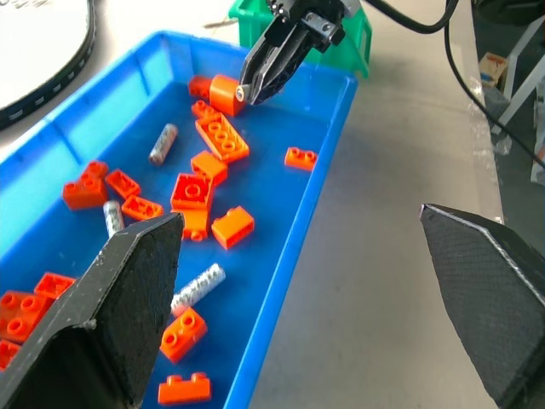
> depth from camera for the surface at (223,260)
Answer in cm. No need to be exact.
Somewhere near 26 cm.
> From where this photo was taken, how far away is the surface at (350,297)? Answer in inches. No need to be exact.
About 10 in.
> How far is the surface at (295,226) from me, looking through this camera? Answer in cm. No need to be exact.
It's roughly 22 cm from the lens.
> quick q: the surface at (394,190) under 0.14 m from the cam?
no
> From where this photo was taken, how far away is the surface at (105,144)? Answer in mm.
That's 314 mm.
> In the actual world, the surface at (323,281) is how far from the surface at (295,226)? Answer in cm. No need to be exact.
It comes to 6 cm.
